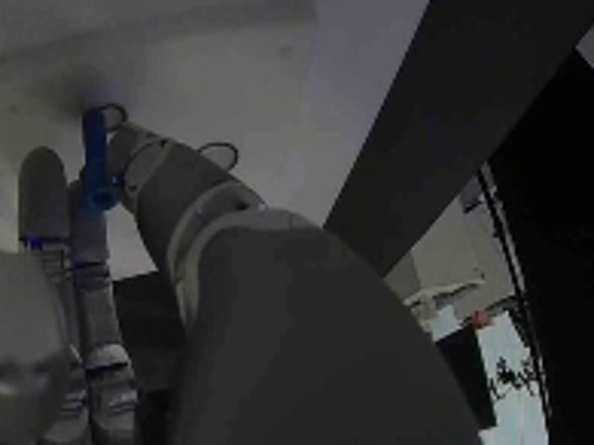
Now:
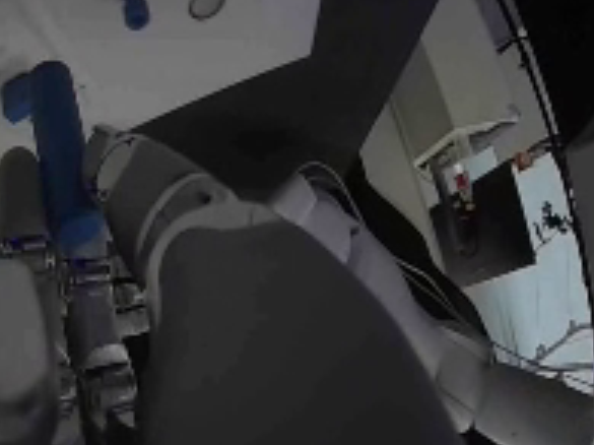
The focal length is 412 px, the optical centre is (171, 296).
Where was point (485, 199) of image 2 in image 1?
[447, 361]
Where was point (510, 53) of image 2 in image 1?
[476, 214]
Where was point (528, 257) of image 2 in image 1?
[489, 418]
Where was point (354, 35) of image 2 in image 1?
[371, 215]
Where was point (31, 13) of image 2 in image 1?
out of view
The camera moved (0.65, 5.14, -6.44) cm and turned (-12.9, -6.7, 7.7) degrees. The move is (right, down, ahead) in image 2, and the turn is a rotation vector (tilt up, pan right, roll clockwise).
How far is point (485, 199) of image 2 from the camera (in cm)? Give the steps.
In image 1: (447, 361)
Lens distortion: too large to triangulate
Estimated depth ≈ 134.0 cm
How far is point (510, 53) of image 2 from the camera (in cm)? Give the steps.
In image 1: (476, 214)
Lens distortion: too large to triangulate
Estimated depth ≈ 185.1 cm
